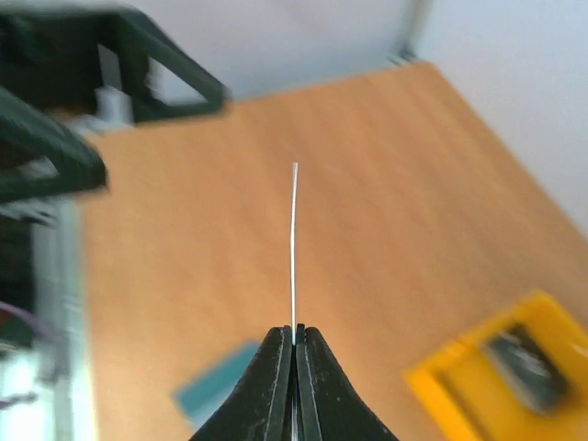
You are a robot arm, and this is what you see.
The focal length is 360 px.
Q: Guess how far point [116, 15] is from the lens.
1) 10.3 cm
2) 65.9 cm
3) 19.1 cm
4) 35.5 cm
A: 3
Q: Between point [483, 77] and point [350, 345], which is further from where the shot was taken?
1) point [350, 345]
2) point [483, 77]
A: 2
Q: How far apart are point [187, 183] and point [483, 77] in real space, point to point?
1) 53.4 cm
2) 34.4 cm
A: 1
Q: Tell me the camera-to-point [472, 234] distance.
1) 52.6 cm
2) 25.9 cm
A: 1
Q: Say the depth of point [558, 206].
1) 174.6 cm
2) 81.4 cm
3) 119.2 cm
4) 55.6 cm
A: 4
